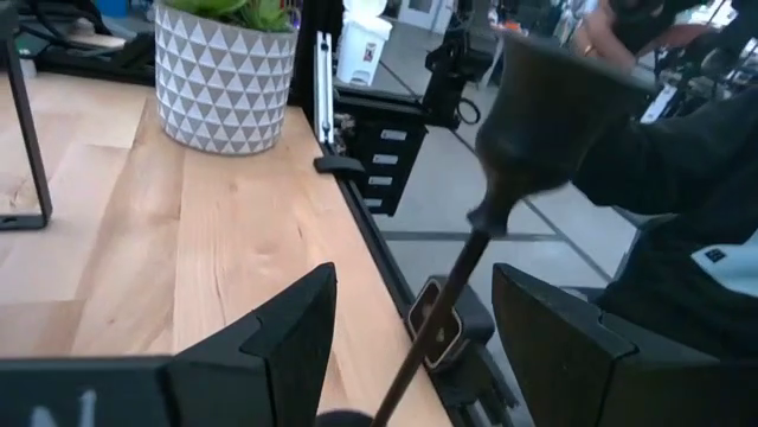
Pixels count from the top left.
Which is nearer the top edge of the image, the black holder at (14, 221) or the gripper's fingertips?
the black holder at (14, 221)
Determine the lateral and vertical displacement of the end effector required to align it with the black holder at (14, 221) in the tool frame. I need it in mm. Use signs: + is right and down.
[-257, 34]
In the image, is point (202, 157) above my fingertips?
yes
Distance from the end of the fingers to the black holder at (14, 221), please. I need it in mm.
295
